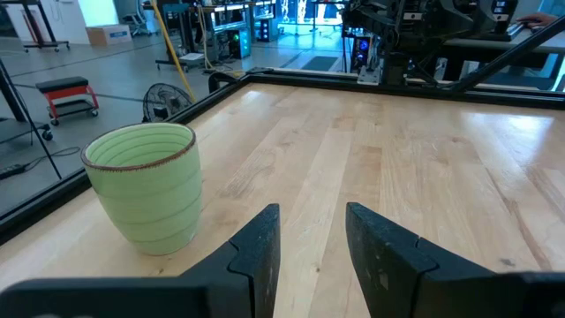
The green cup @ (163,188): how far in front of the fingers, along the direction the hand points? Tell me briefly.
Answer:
About 0.104 m along the axis.
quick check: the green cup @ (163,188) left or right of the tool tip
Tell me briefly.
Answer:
My answer: left.
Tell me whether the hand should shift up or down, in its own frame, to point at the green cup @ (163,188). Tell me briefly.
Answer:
The gripper should go down.
